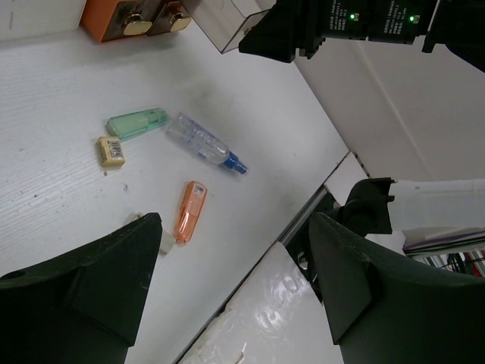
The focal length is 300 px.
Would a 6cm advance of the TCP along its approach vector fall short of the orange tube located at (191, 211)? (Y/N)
Y
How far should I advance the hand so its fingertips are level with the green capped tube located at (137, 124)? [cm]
Along the tool axis, the green capped tube located at (137, 124) sits beyond the tool tip by 20.9cm.
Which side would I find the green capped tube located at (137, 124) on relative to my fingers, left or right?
Measured against the claw, the green capped tube located at (137, 124) lies left.
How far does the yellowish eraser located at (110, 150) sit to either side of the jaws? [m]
I need to move sideways to line up with the yellowish eraser located at (110, 150), and the move is 0.143m left.
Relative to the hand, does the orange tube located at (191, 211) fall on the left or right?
Relative to my fingers, the orange tube located at (191, 211) is on my left.
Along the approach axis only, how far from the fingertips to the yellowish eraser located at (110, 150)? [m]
The along-axis distance from the fingertips to the yellowish eraser located at (110, 150) works out to 0.157m.
